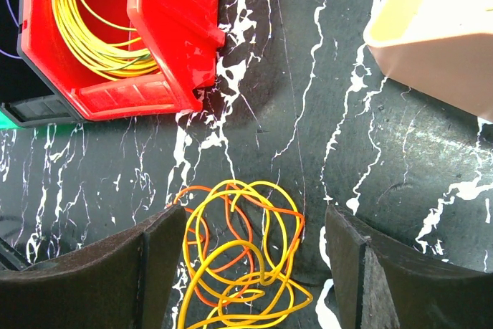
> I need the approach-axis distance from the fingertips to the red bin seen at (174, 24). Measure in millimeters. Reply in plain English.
Counting only the direction the gripper points, the red bin is ahead of the jaw tips by 102 mm.
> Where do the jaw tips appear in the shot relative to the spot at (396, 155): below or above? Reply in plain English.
In the shot, the jaw tips are below the spot at (396, 155).
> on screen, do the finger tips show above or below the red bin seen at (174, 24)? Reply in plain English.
In the frame, the finger tips are below the red bin seen at (174, 24).
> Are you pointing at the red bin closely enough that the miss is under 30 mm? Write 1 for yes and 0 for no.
0
